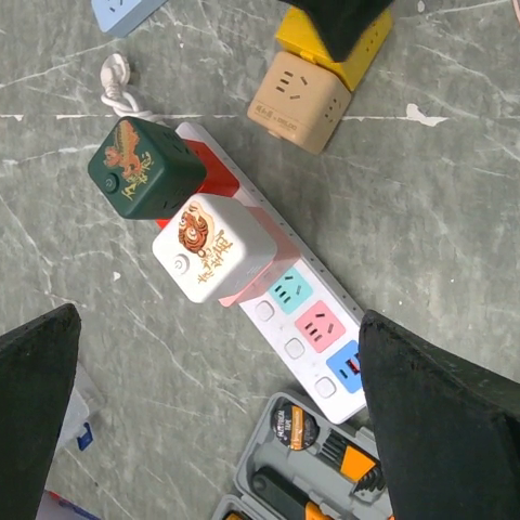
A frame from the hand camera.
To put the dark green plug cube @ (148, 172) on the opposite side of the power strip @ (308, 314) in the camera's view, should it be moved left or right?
right
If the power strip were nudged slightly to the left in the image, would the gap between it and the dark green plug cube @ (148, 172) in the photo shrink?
yes
